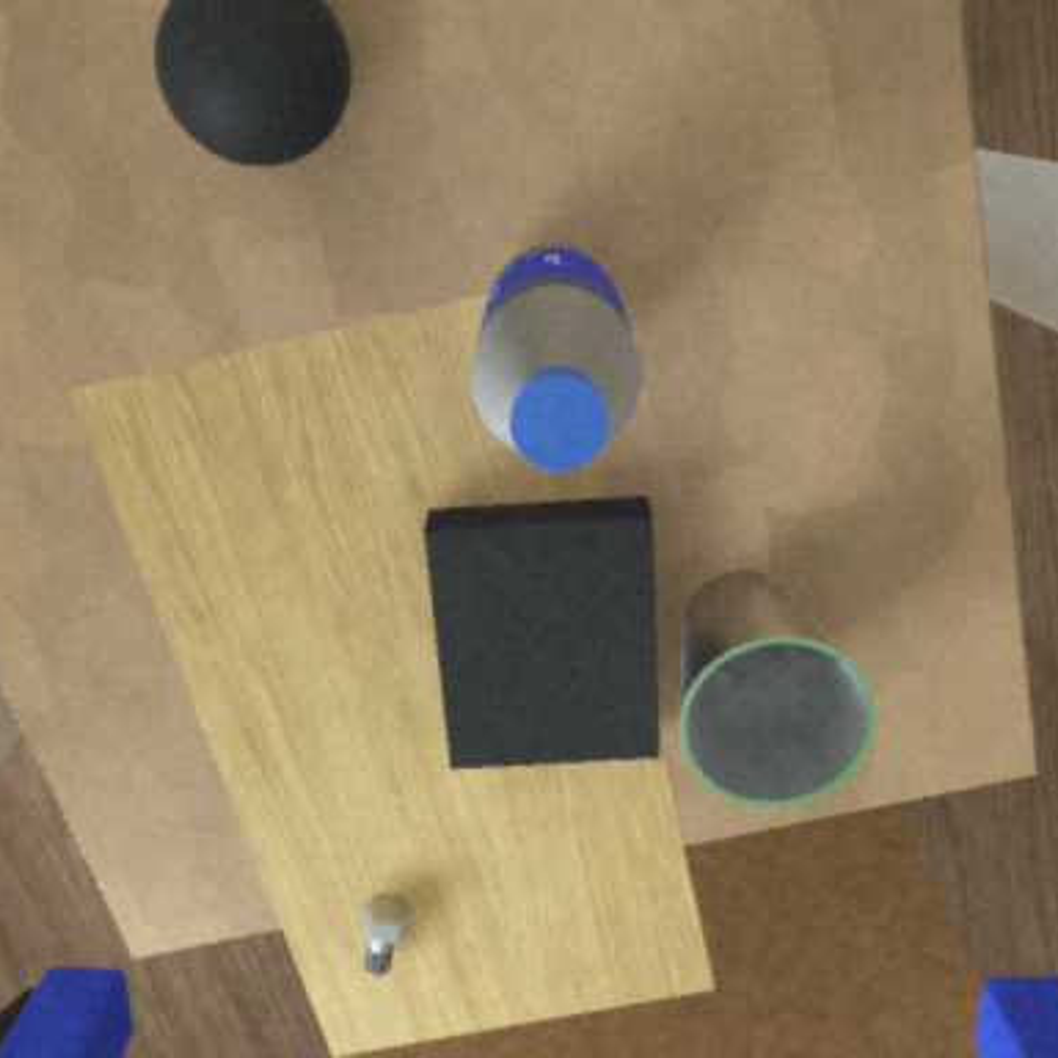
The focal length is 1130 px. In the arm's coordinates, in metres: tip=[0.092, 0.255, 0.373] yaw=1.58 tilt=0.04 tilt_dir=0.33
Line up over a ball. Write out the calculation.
Ball: at (254, 75)
Where the gripper would land: (545, 310)
Gap right in the picture ~ -0.103 m
Gap up in the picture ~ 0.071 m
Picture right, in the arm's axes = (cos(yaw), sin(yaw)) = (cos(1.58), sin(1.58)) = (-0.009, 1.000)
Picture up, in the arm's axes = (-sin(yaw), cos(yaw)) = (-1.000, -0.009)
Move = gap right * picture right + gap up * picture up = -0.103 * (-0.009, 1.000) + 0.071 * (-1.000, -0.009) = (-0.070, -0.104) m
Target = tip + move = (0.092, 0.255) + (-0.070, -0.104) = (0.022, 0.151) m
Distance to move = sqrt((-0.070)**2 + (-0.104)**2) = 0.125 m
Lined up already (within 0.02 m)? 0.125 >= 0.02, so no
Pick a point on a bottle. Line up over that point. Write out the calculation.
Bottle: at (555, 354)
Where the gripper would land: (545, 310)
Gap right in the picture ~ 0.003 m
Gap up in the picture ~ -0.010 m
Picture right, in the arm's axes = (cos(yaw), sin(yaw)) = (cos(1.58), sin(1.58)) = (-0.009, 1.000)
Picture up, in the arm's axes = (-sin(yaw), cos(yaw)) = (-1.000, -0.009)
Move = gap right * picture right + gap up * picture up = 0.003 * (-0.009, 1.000) + (-0.010) * (-1.000, -0.009) = (0.010, 0.003) m
Target = tip + move = (0.092, 0.255) + (0.010, 0.003) = (0.102, 0.258) m
Distance to move = sqrt(0.010**2 + 0.003**2) = 0.010 m
Lined up already (within 0.02 m)? 0.010 < 0.02, so yes
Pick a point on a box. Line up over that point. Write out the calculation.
Box: at (546, 632)
Where the gripper would land: (545, 310)
Gap right in the picture ~ 0.002 m
Gap up in the picture ~ -0.173 m
Picture right, in the arm's axes = (cos(yaw), sin(yaw)) = (cos(1.58), sin(1.58)) = (-0.009, 1.000)
Picture up, in the arm's axes = (-sin(yaw), cos(yaw)) = (-1.000, -0.009)
Move = gap right * picture right + gap up * picture up = 0.002 * (-0.009, 1.000) + (-0.173) * (-1.000, -0.009) = (0.173, 0.004) m
Target = tip + move = (0.092, 0.255) + (0.173, 0.004) = (0.265, 0.259) m
Distance to move = sqrt(0.173**2 + 0.004**2) = 0.173 m
Lined up already (within 0.02 m)? 0.173 >= 0.02, so no
